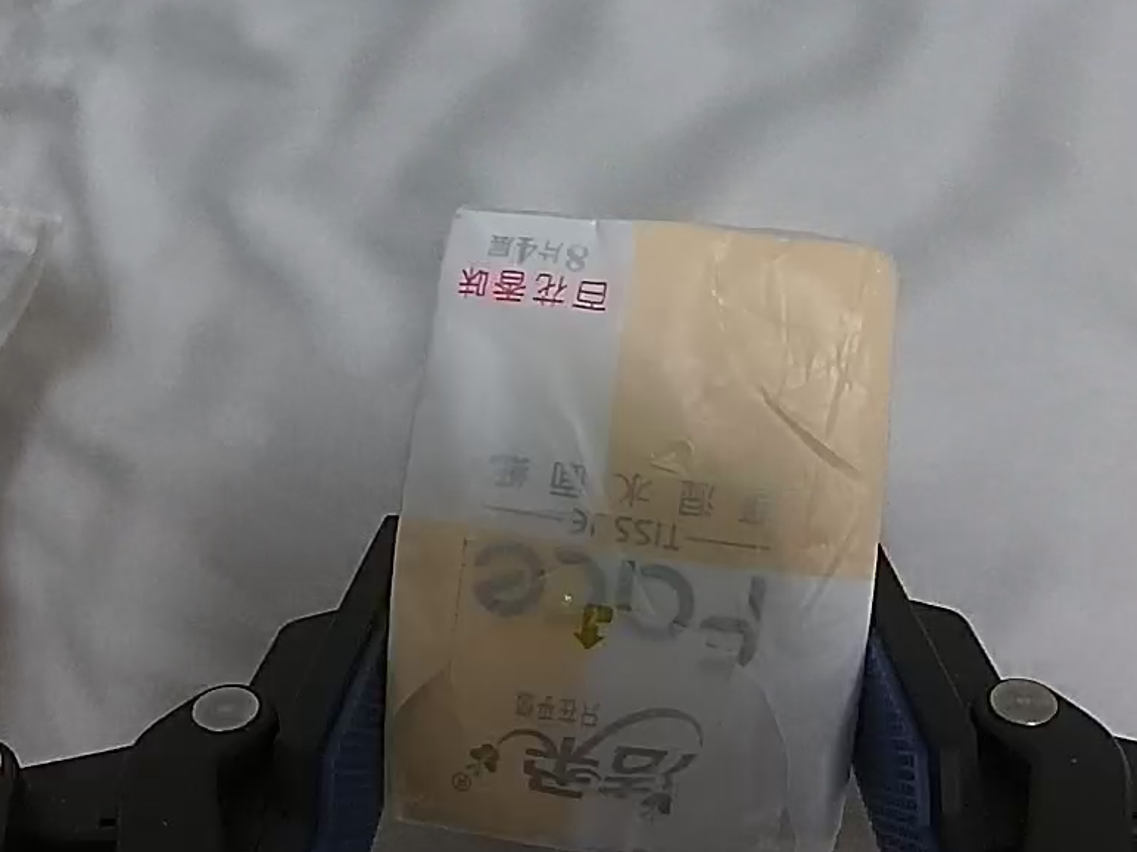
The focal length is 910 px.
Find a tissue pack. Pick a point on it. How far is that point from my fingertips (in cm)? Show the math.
Where the fingertips would meet: pixel (633, 548), depth: about 12.9 cm
Tissue pack: pixel (647, 518), depth: about 8.4 cm
Forward = object depth - fingertip depth = 8.4 - 12.9 = -4.5 cm
Right of the fingertips: about 0.1 cm
Down from the fingertips: about -1.6 cm
Total distance = sqrt(forward^2 + right^2 + down^2) = sqrt((-4.5)^2 + 0.1^2 + (-1.6)^2) = 4.8 cm
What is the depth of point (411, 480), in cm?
8.6
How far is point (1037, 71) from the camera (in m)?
0.17
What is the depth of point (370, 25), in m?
0.17
